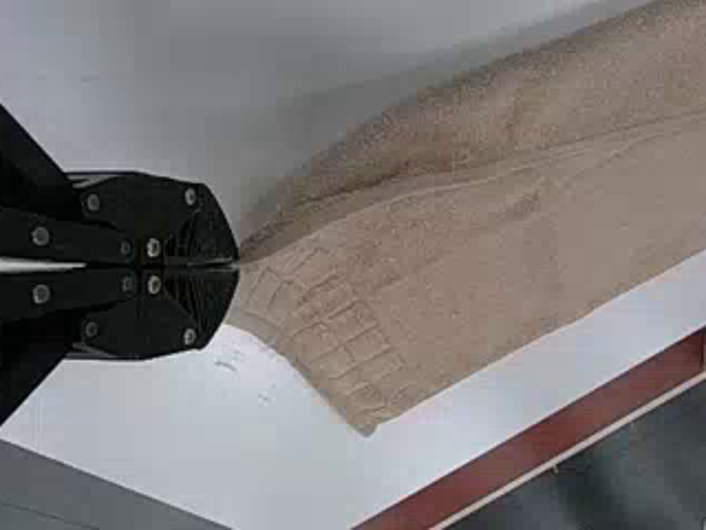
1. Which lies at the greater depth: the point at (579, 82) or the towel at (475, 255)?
Farther: the towel at (475, 255)
